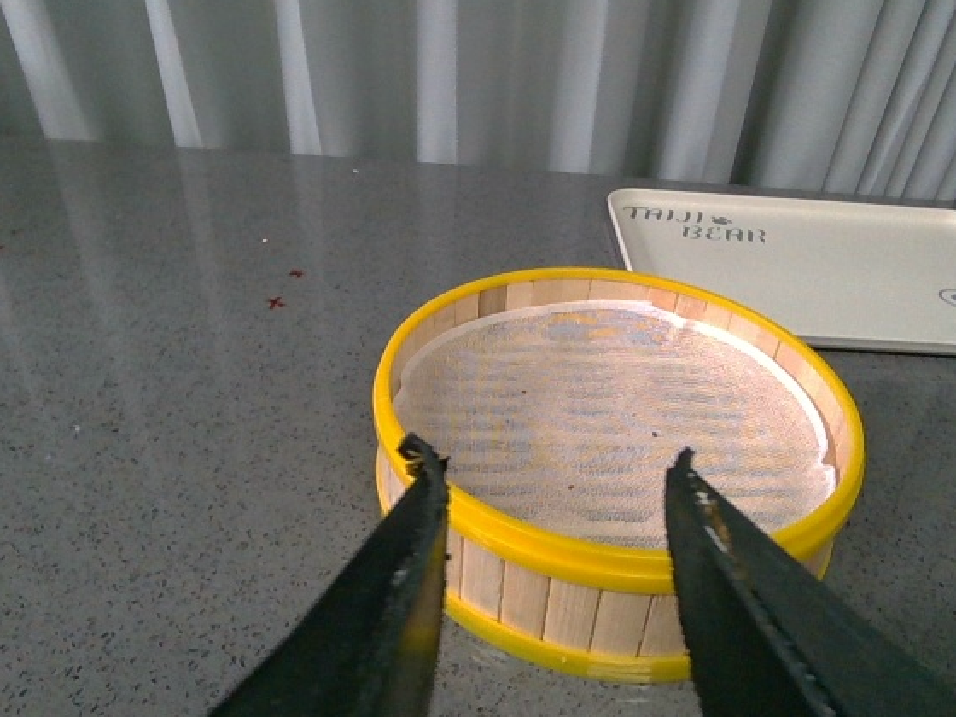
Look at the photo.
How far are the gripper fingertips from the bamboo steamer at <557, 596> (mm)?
roughly 150 millimetres

